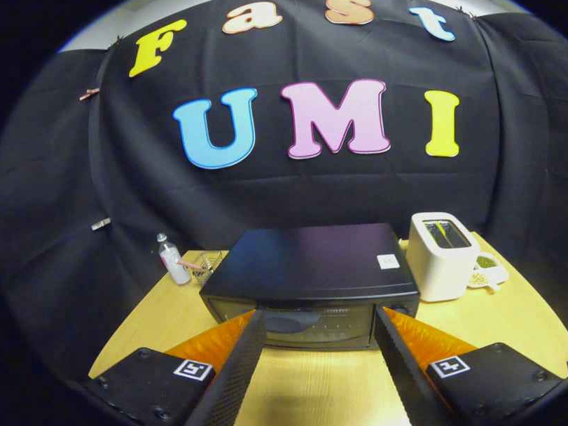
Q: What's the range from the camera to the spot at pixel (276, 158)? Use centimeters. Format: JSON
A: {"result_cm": 78.5}
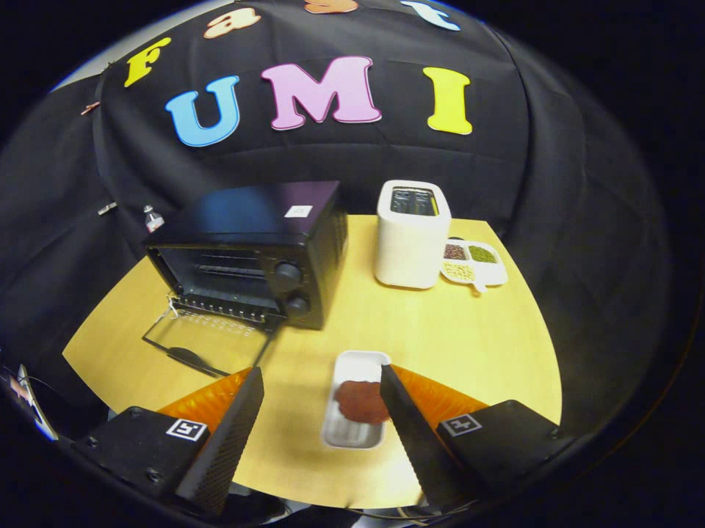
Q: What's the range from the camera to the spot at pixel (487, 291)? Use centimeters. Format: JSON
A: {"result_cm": 42.6}
